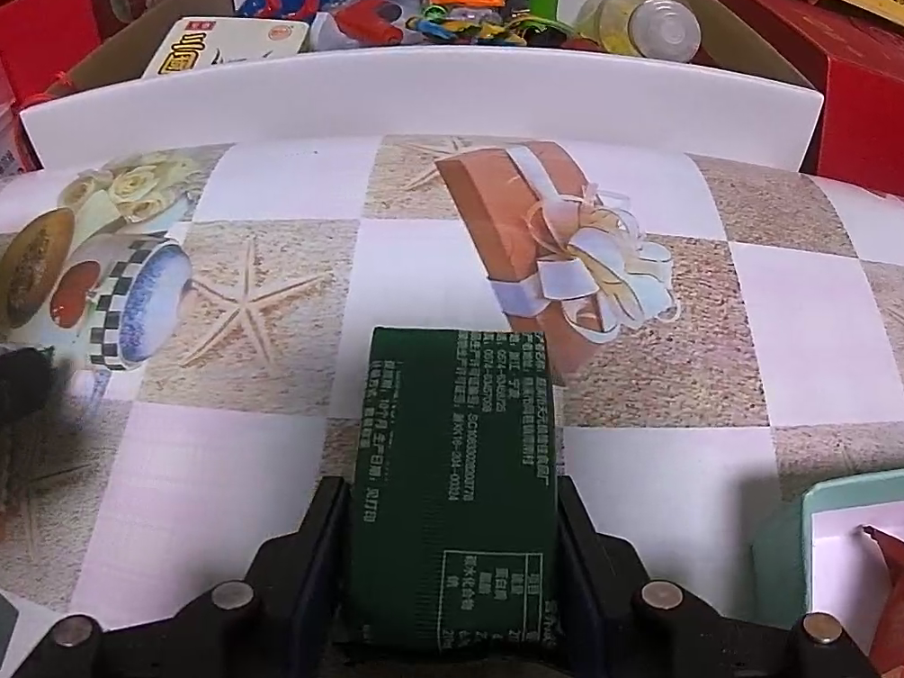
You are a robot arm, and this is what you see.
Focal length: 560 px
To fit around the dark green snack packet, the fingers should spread 4 cm.
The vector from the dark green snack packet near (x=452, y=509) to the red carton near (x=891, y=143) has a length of 34 cm.
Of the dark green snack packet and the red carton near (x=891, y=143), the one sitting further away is the red carton.
